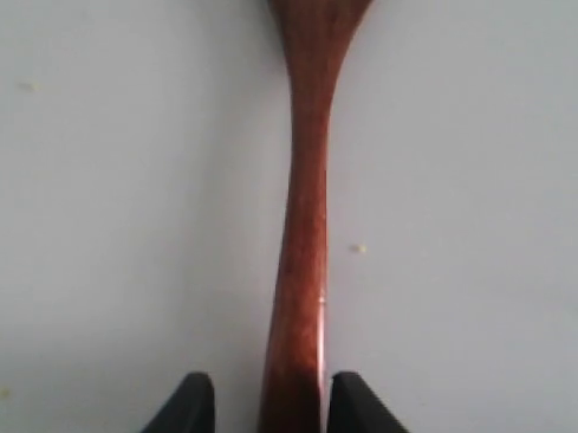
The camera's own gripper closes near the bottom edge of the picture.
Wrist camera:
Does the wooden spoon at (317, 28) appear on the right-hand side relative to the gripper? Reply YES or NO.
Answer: YES
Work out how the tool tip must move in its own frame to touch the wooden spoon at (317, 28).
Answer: 11 millimetres right, then 75 millimetres up, then 53 millimetres forward
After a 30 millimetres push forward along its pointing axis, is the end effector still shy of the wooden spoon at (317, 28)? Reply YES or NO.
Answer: YES
